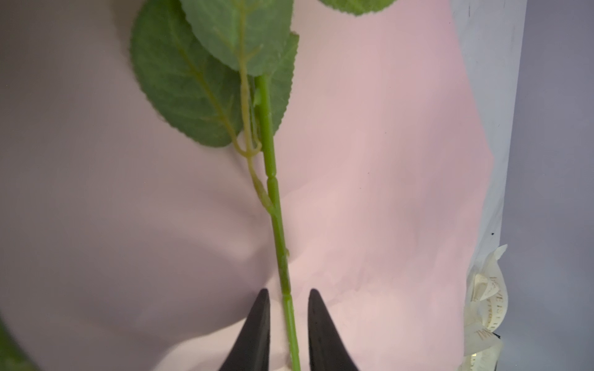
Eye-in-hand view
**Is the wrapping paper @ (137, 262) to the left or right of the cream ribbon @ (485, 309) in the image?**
left

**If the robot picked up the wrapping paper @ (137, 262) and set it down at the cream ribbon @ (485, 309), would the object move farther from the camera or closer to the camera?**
farther

